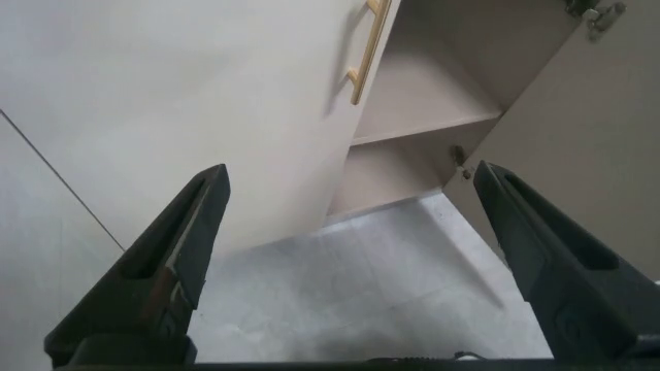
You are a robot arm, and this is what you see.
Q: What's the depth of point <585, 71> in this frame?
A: 569 mm
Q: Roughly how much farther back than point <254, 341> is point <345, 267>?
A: 144 mm
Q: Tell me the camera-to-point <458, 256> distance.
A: 1024 mm
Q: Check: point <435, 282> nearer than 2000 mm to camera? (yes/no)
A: Yes
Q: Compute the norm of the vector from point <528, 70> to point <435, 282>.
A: 593 mm
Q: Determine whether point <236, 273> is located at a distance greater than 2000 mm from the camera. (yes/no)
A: No
